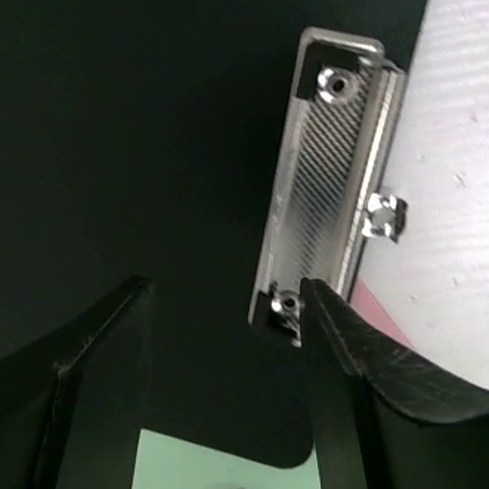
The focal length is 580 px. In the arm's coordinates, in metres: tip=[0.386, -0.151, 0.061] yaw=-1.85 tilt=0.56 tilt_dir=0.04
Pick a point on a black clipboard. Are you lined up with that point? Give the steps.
Black clipboard: pixel (67, 83)
Going straight down, the gripper lands at: (252, 234)
Gap right in the image: about -0.057 m
Gap up in the image: about 0.047 m
Image right, in the arm's axes = (cos(yaw), sin(yaw)) = (cos(-1.85), sin(-1.85)) = (-0.276, -0.961)
Image up, in the arm's axes = (-sin(yaw), cos(yaw)) = (0.961, -0.276)
Move = gap right * image right + gap up * image up = -0.057 * (-0.276, -0.961) + 0.047 * (0.961, -0.276) = (0.061, 0.042) m
New position = tip + move = (0.386, -0.151) + (0.061, 0.042) = (0.447, -0.109) m
Length of the move = sqrt(0.061^2 + 0.042^2) = 0.074 m
Lined up (within 0.02 m)? 0.074 >= 0.02, so no
